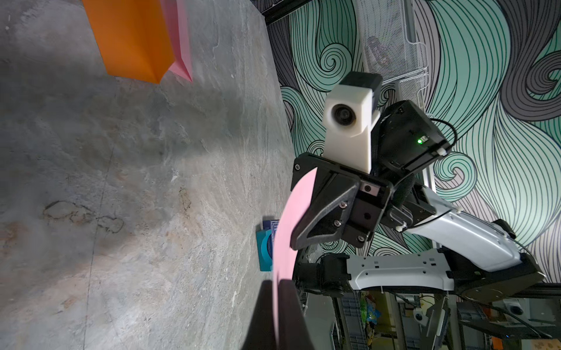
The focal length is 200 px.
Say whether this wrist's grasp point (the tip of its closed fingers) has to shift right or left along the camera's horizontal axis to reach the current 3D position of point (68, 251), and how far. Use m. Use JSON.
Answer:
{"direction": "left", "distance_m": 0.171}

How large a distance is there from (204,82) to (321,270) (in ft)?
1.60

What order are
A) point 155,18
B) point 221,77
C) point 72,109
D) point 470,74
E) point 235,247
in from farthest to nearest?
point 470,74
point 221,77
point 235,247
point 155,18
point 72,109

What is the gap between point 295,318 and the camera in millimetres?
69

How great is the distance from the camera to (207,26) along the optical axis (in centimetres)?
38.3

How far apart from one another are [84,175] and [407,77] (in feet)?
2.31

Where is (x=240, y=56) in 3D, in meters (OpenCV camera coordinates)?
(-0.090, -0.279, 0.478)

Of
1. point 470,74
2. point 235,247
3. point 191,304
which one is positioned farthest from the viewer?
point 470,74

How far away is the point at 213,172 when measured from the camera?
13.00 inches

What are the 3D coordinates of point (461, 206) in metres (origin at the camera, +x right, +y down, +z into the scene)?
(0.610, 0.085, 0.646)

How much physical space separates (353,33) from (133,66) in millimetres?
676

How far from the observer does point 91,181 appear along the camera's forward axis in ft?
0.60

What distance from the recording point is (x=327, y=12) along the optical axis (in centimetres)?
66.1

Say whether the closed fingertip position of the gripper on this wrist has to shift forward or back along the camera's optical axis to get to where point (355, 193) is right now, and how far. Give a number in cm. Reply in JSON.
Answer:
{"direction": "forward", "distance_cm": 10.2}

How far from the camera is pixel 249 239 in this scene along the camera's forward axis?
1.272 ft

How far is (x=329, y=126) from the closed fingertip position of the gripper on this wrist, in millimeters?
145

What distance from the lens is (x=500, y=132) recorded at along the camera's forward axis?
573mm

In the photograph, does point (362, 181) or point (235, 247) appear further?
point (235, 247)

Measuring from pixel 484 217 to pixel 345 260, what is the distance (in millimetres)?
521

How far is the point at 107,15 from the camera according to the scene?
0.22 m

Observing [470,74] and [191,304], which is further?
[470,74]

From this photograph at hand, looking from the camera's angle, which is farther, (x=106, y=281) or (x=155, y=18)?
(x=155, y=18)

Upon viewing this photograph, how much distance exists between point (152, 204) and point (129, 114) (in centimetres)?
9.9

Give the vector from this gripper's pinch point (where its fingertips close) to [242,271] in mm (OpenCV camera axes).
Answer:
(-62, 107, 260)

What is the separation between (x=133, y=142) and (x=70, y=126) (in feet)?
0.17

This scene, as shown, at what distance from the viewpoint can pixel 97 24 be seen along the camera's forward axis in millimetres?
207

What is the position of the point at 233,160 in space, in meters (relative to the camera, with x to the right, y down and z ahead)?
(-0.086, -0.033, 0.385)
